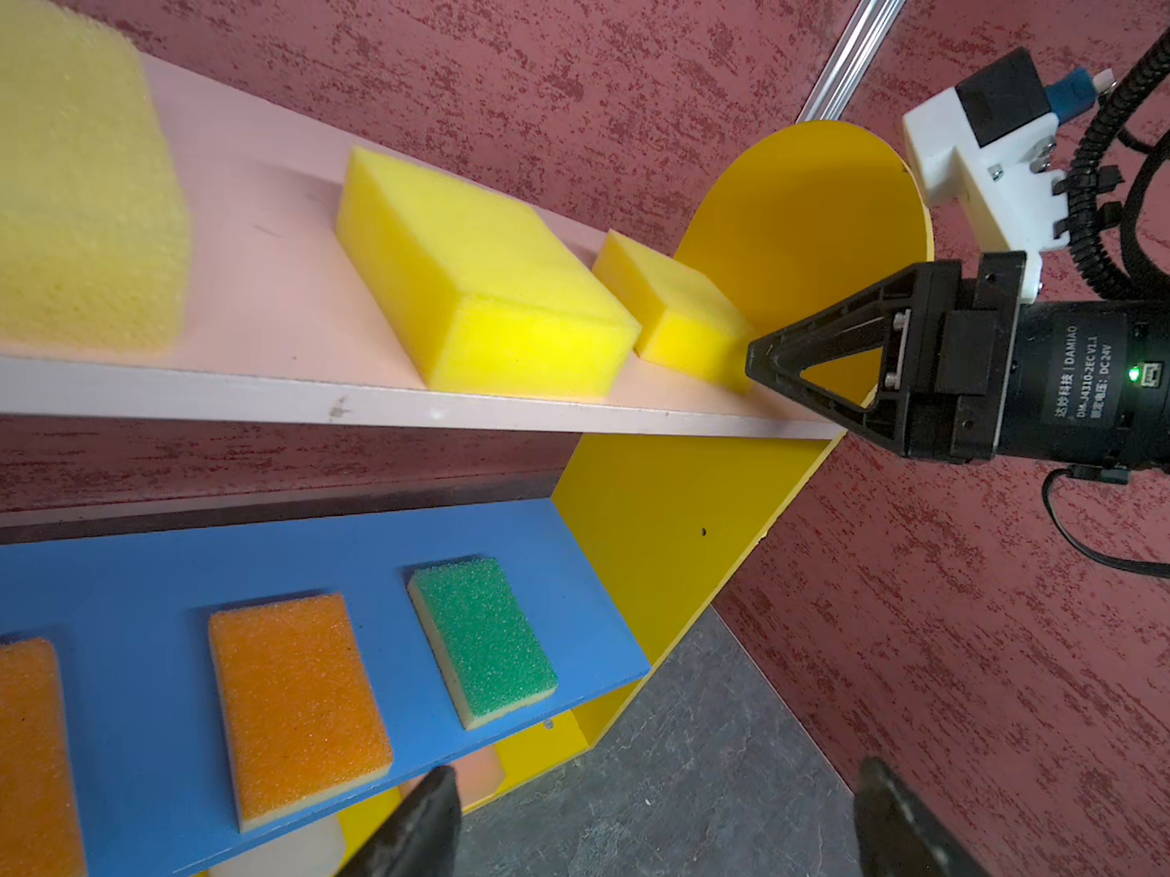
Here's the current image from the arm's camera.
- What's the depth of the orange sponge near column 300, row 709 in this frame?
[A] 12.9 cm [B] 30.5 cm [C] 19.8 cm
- B
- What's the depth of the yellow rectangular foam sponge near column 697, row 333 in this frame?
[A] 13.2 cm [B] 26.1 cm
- B
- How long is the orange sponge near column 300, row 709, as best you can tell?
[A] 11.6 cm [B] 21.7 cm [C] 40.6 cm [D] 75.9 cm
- A
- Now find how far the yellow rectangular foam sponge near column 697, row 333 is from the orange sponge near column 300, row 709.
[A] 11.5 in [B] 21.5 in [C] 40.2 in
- A
